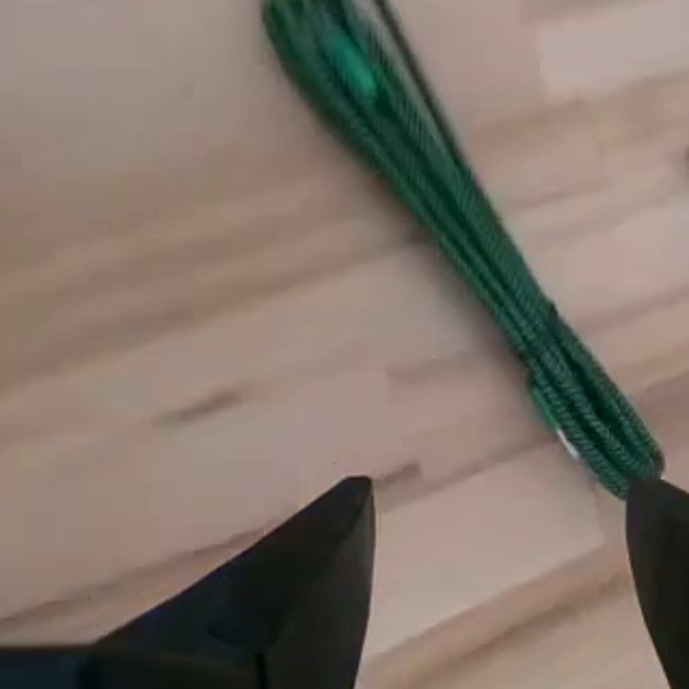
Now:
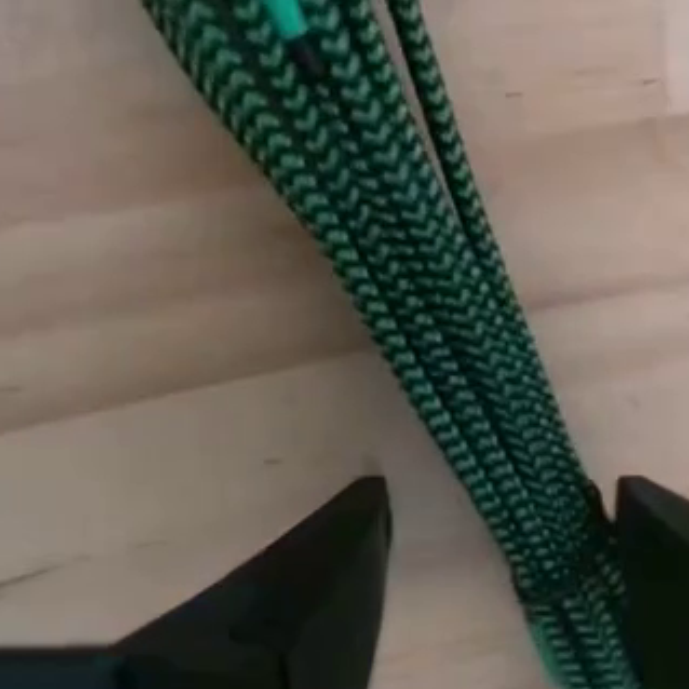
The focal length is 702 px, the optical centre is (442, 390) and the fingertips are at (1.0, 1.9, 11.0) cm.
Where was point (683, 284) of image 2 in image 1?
[574, 194]
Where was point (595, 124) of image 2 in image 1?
[512, 115]
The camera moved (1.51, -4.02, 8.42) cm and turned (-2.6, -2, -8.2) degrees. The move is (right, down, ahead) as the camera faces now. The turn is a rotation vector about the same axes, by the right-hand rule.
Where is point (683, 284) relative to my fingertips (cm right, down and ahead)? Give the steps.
Same point in image 1: (574, 194)
Lens distortion: small
With the camera's turn undone = (574, 194) rotated by (2.6, 2, 8.2) degrees = (631, 181)
Shift in y = 181 - 284 = -103 px
Pixels from centre = 181 - 390 = -209 px
Depth = (focal length * move down - pixels from centre * move ahead) / shift = (702 * (-4.02) - (-209) * 8.42) / (-103) = (-2822.04 - (-1759.78)) / (-103) = -1062.26 / (-103) = 10.3 cm
Right of the camera = (x - centre x) * depth / focal length = (683 - 442) * 10.3 / 702 = 3.5 cm
Down from the camera = (y - centre y) * depth / focal length = (284 - 390) * 10.3 / 702 = -1.6 cm
From the fingertips = (right, down, depth) - fingertips = (3.5, -1.6, 10.3) - (1.0, 1.9, 11.0) = (2.5, -3.5, -0.7) cm
Would closing now pinch that exact spot? no
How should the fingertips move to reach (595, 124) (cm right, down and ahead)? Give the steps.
Same point in image 1: (512, 115)
Lens distortion: small
With the camera's turn undone = (512, 115) rotated by (2.6, 2, 8.2) degrees = (580, 91)
Shift in y = 91 - 124 = -33 px
Pixels from centre = 91 - 390 = -299 px
Depth = (focal length * move down - pixels from centre * move ahead) / shift = (702 * (-4.02) - (-299) * 8.42) / (-33) = (-2822.04 - (-2517.58)) / (-33) = -304.46 / (-33) = 9.2 cm
Right of the camera = (x - centre x) * depth / focal length = (595 - 442) * 9.2 / 702 = 2.0 cm
Down from the camera = (y - centre y) * depth / focal length = (124 - 390) * 9.2 / 702 = -3.5 cm
From the fingertips = (right, down, depth) - fingertips = (2.0, -3.5, 9.2) - (1.0, 1.9, 11.0) = (1.0, -5.4, -1.8) cm
Would closing now pinch that exact spot? no
